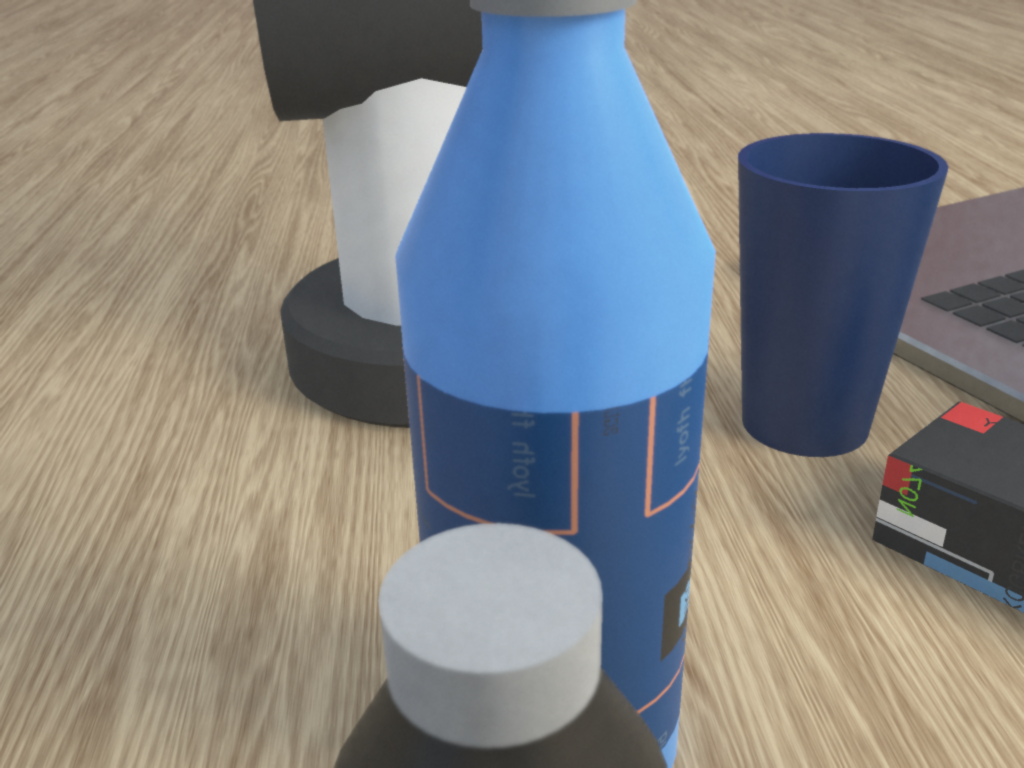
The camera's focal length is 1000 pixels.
teleop here, will the cup fit between the pads at 8 centimetres open?

yes

I'd like the real length of the cup, please. Use centimeters. Number only.

12.2

In this picture, how far from the camera is the cup? Use centimeters. Number only.

34.1

